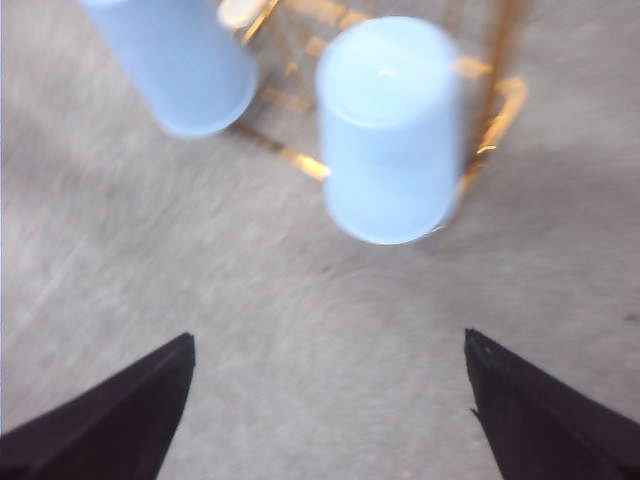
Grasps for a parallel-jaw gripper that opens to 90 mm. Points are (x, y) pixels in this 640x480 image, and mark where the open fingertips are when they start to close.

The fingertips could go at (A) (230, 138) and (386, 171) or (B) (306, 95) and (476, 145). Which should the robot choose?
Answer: B

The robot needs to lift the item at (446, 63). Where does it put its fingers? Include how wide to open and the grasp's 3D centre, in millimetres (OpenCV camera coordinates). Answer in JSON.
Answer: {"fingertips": [[306, 140], [478, 112]], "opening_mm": 82, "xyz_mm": [29, -53, 216]}

